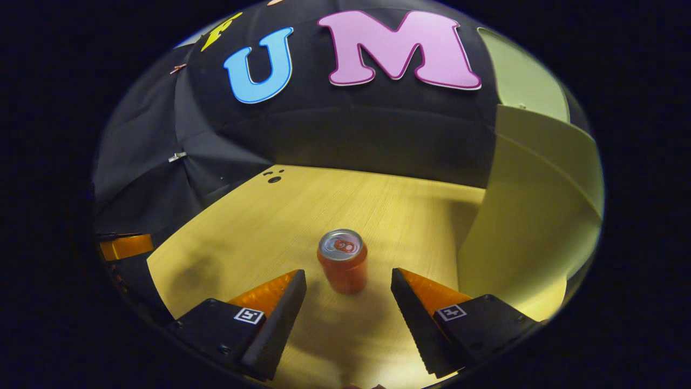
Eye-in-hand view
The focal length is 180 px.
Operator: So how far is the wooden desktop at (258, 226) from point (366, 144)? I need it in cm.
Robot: 39.8cm
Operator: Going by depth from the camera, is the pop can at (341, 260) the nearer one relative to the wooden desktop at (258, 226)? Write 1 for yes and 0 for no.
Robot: 1
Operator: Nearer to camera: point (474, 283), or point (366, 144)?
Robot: point (474, 283)
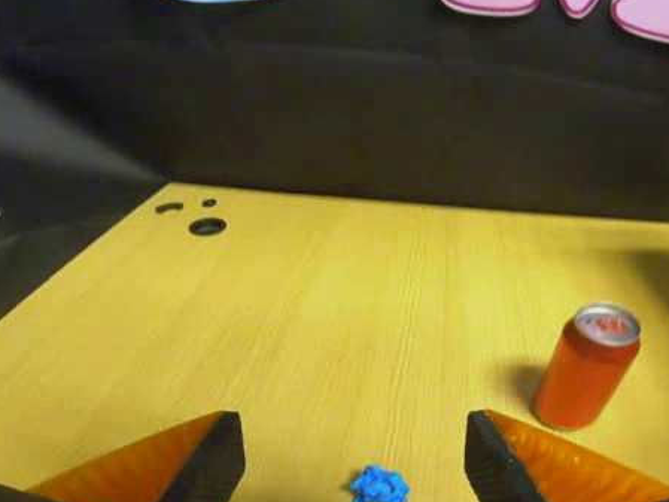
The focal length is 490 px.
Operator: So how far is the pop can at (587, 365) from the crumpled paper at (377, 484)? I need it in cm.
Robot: 17.4cm
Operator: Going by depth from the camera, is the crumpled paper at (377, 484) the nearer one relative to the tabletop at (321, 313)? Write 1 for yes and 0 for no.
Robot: 1
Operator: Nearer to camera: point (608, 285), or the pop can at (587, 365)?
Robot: the pop can at (587, 365)
